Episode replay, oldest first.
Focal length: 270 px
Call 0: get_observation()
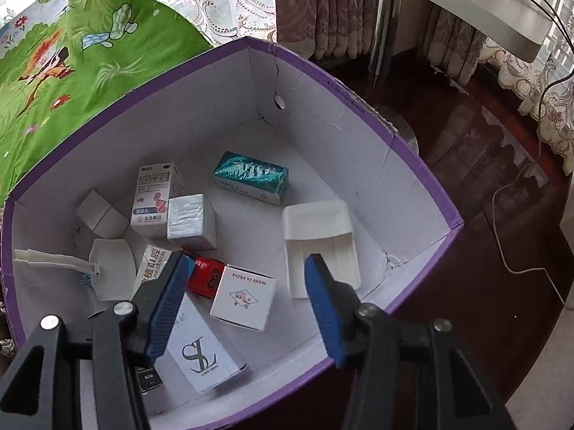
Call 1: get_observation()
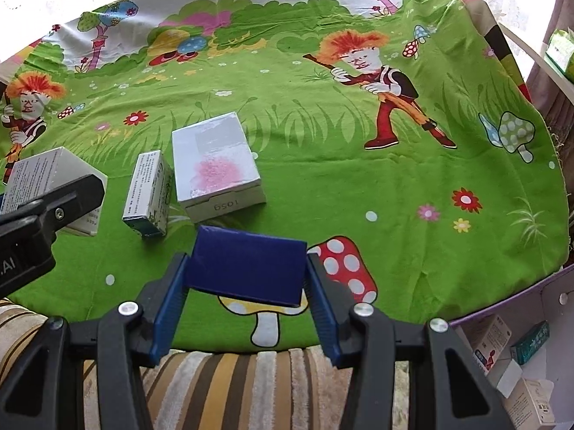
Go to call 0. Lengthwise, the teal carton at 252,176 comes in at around 72 millimetres.
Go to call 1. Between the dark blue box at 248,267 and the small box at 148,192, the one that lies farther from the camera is the small box.
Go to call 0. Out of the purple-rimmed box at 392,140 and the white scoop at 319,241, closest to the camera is the purple-rimmed box.
